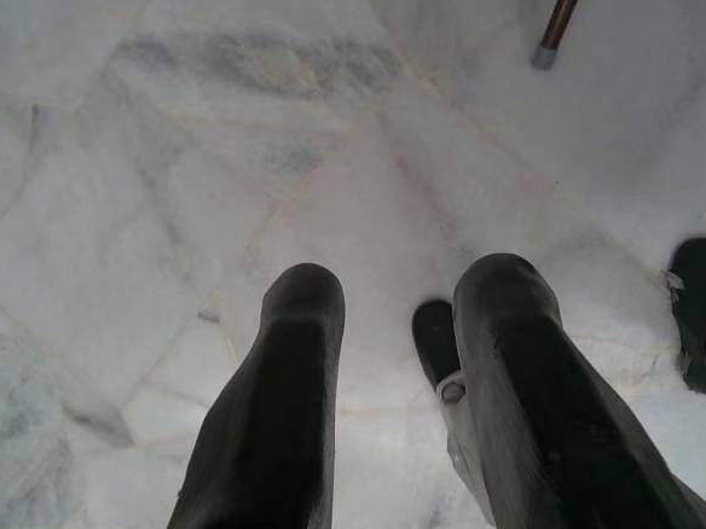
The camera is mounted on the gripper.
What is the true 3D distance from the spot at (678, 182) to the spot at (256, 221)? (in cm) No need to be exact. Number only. 51
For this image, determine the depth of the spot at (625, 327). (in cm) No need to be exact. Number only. 58
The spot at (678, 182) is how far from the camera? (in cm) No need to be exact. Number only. 56
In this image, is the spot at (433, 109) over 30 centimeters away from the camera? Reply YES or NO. YES
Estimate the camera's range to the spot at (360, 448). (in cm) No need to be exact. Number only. 63
